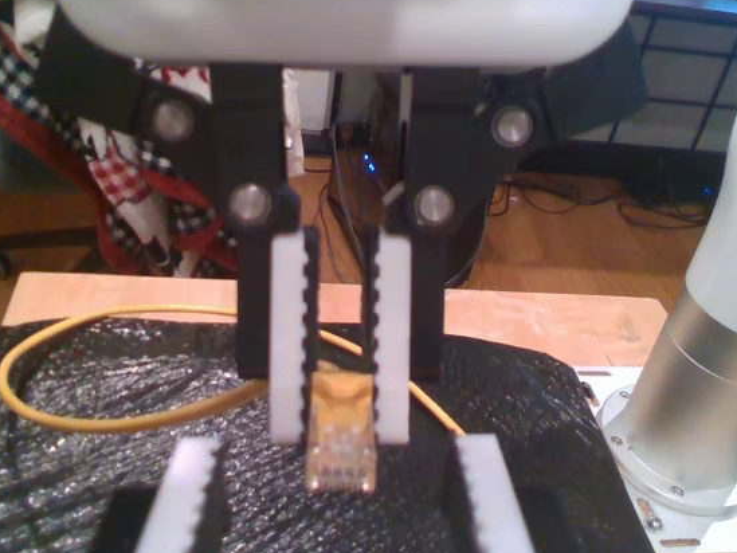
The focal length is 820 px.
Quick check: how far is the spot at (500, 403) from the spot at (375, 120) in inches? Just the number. 59.8
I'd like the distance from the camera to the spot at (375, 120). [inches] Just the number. 79.3
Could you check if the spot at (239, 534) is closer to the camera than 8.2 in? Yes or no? No
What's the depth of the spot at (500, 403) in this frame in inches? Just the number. 22.5
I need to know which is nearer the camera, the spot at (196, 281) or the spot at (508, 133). spot at (508, 133)
